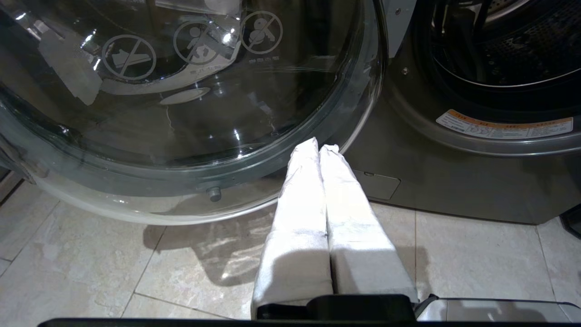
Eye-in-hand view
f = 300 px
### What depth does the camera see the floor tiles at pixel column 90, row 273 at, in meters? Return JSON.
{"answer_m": 0.761}

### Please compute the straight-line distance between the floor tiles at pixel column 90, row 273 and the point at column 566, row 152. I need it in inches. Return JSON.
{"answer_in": 44.2}

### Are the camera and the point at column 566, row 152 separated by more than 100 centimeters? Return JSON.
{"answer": false}

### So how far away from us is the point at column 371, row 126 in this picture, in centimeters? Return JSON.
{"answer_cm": 62.5}

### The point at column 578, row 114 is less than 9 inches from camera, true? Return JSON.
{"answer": false}

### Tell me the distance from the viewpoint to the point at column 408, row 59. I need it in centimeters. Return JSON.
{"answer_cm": 52.2}

